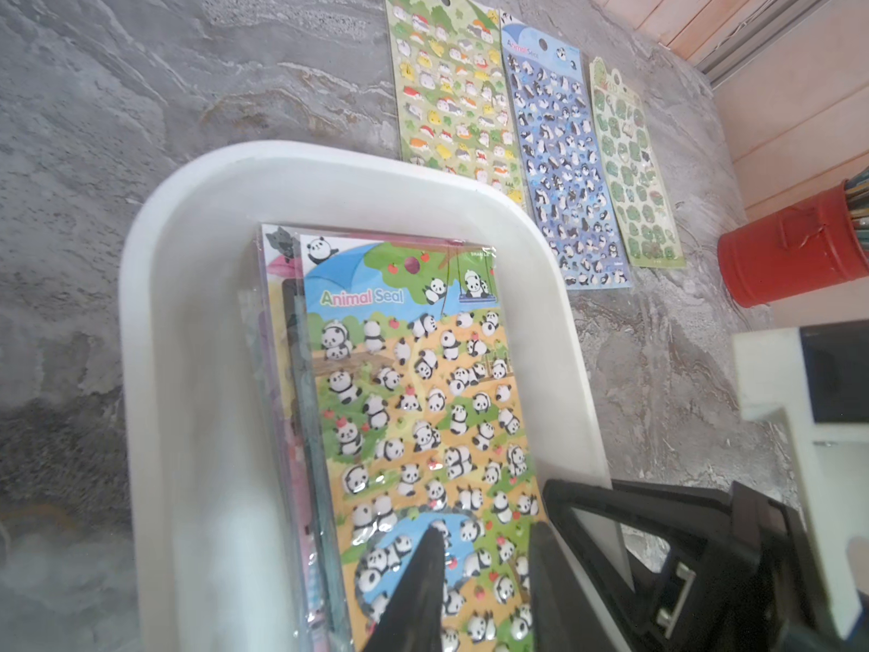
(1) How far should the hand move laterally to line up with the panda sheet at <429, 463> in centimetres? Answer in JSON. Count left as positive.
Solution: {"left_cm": 2.4}
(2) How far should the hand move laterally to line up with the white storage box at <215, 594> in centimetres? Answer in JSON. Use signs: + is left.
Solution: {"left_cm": 10.2}
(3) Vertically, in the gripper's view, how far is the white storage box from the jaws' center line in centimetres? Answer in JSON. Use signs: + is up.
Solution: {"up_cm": -5.5}
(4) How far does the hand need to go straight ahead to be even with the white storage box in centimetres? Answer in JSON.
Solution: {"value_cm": 1.8}
